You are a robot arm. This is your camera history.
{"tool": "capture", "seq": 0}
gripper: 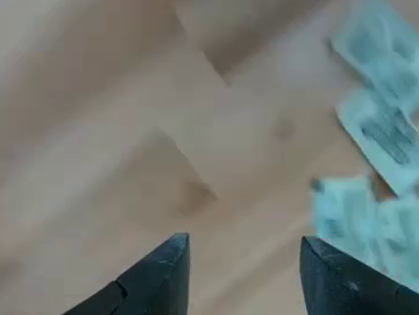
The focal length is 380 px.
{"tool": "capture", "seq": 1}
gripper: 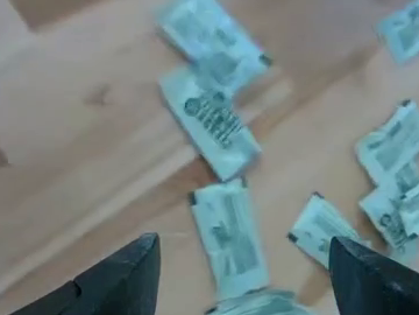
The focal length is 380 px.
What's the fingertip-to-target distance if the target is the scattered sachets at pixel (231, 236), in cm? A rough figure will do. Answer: 10 centimeters
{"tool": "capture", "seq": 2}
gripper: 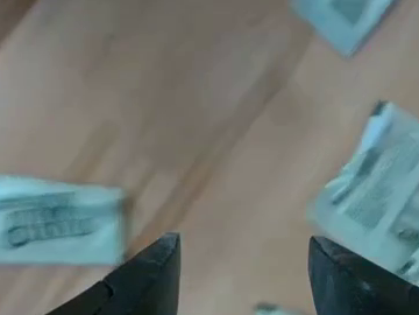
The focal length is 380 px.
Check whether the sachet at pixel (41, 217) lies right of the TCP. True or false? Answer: false
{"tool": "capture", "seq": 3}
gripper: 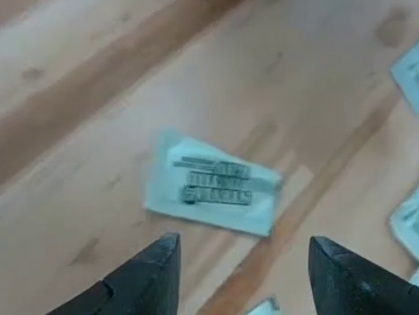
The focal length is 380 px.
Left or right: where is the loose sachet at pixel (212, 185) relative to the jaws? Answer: left
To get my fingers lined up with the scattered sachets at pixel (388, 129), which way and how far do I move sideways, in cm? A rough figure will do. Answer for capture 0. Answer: 8 centimeters to the right
